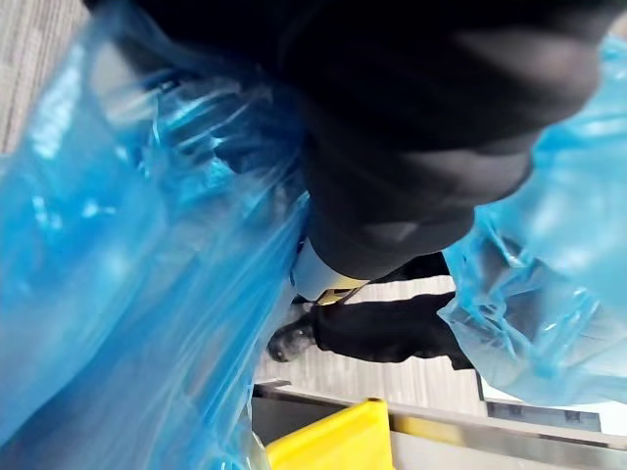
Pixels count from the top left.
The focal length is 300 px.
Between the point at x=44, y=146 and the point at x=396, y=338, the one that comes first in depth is the point at x=44, y=146.
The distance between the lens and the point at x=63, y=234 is 0.098 meters.
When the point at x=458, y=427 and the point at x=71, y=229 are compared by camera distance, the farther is the point at x=458, y=427.
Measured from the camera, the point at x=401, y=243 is 0.087 meters away.
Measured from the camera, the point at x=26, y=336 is 0.095 meters away.
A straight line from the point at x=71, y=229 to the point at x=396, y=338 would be 0.651 meters long.
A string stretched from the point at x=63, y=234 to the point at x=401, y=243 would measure 0.109 meters.
